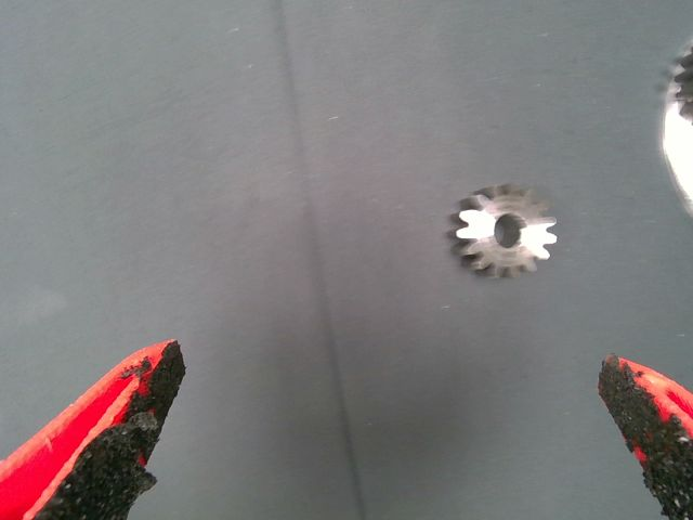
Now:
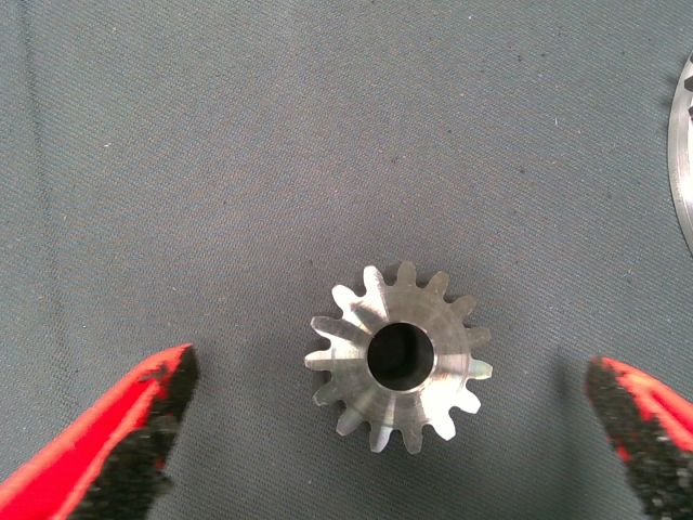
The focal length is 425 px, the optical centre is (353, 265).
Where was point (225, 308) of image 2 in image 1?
[401, 211]
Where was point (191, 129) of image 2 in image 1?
[380, 107]
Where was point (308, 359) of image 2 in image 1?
[458, 232]
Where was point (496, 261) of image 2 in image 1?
[553, 186]
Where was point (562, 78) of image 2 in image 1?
[599, 73]
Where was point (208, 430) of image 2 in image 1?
[392, 279]
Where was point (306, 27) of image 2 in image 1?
[446, 43]
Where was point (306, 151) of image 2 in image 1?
[446, 120]
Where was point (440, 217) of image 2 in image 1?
[522, 160]
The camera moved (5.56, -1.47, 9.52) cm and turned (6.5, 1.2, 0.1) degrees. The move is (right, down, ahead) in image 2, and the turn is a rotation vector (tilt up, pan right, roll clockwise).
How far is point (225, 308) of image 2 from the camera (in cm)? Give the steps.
Match in image 1: (401, 211)
Lens distortion: small
With the camera's turn undone = (401, 211) rotated by (-6.5, -1.2, -0.1) degrees = (392, 259)
Disparity in x = 392 - 225 = 167 px
Pixels from centre = 392 - 353 = 39 px
Depth = (focal length * move right - pixels from centre * move ahead) / disparity = (425 * 5.56 - 39 * 9.52) / 167 = (2363 - 371.28) / 167 = 1991.72 / 167 = 11.9 cm
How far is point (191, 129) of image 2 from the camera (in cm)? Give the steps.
Match in image 1: (380, 107)
Lens distortion: small
With the camera's turn undone = (380, 107) rotated by (-6.5, -1.2, -0.1) degrees = (370, 160)
Disparity in x = 370 - 191 = 179 px
Pixels from centre = 370 - 353 = 17 px
Depth = (focal length * move right - pixels from centre * move ahead) / disparity = (425 * 5.56 - 17 * 9.52) / 179 = (2363 - 161.84) / 179 = 2201.16 / 179 = 12.3 cm
